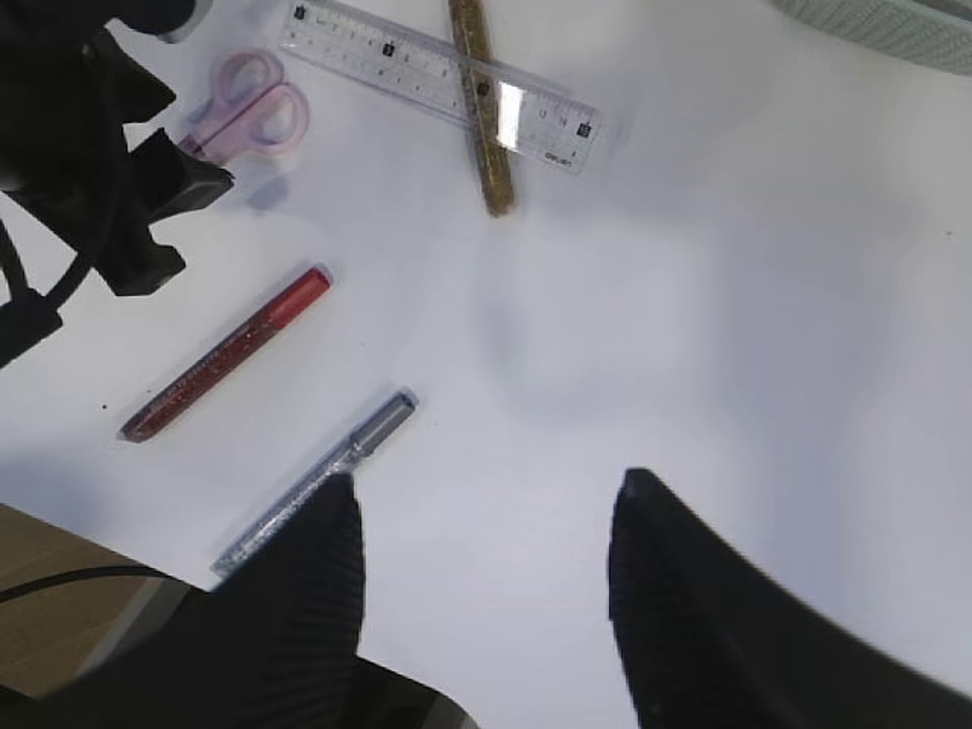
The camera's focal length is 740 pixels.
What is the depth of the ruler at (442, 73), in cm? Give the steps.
Real span ≈ 3.0 cm
Opposite edges: (426, 110), (454, 47)
Span in the image = √((454 - 426)² + (110 - 47)²) = 69 px
Depth = focal length × real span / span in the image = 740 × 3.0 / 69 = 32.2 cm
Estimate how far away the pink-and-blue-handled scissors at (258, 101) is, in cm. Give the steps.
Real span ≈ 5.0 cm
Opposite edges: (234, 156), (277, 60)
Span in the image = √((277 - 234)² + (156 - 60)²) = 105 px
Depth = focal length × real span / span in the image = 740 × 5.0 / 105 = 35.2 cm
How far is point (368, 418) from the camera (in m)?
0.362
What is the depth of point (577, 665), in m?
0.352
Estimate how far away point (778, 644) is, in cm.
7.2
